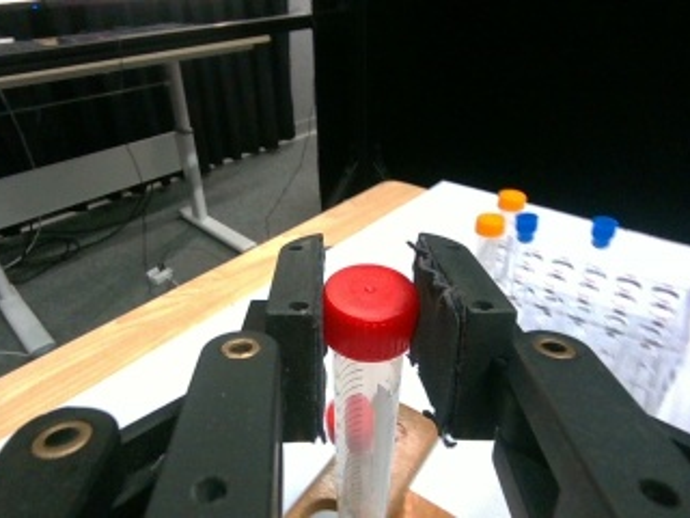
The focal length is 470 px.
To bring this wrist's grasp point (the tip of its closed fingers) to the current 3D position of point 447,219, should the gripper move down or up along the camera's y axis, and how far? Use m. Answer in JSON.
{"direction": "up", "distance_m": 0.059}

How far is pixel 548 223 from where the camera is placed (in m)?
0.590

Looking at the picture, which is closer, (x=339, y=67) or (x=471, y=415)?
(x=471, y=415)

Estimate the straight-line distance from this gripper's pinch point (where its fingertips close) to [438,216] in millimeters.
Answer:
518

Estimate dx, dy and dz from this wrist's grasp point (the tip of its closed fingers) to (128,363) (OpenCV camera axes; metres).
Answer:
(-0.203, 0.088, 0.304)

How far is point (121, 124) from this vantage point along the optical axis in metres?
1.936

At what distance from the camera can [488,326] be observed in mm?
75

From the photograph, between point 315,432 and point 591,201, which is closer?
point 315,432

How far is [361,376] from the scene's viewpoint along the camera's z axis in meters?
0.098

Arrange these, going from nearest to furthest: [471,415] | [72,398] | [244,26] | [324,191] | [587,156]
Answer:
[471,415] < [72,398] < [587,156] < [244,26] < [324,191]

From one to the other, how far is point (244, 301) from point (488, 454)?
0.852 ft

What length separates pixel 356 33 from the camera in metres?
1.356

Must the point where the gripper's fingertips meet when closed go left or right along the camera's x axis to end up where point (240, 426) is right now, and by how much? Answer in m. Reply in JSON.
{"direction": "left", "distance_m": 0.017}

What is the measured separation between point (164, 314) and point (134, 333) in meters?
0.036

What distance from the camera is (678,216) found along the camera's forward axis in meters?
0.903

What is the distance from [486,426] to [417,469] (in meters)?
0.152

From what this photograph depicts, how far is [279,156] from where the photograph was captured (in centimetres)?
260.9

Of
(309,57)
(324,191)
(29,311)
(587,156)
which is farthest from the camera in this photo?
(309,57)

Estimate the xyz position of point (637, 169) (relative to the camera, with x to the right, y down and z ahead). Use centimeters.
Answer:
(56.5, -17.3, 92.6)

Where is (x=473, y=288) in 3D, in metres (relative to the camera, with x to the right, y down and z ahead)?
(0.022, 0.005, 0.082)

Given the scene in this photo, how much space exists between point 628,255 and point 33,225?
2116mm

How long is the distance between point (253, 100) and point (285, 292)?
2563 mm

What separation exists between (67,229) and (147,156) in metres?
0.559

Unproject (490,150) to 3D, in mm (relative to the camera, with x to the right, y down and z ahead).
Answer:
(357, -268, 1169)

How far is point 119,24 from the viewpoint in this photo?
1.866 meters

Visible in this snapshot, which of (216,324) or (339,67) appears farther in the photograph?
(339,67)

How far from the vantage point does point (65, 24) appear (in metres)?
1.726
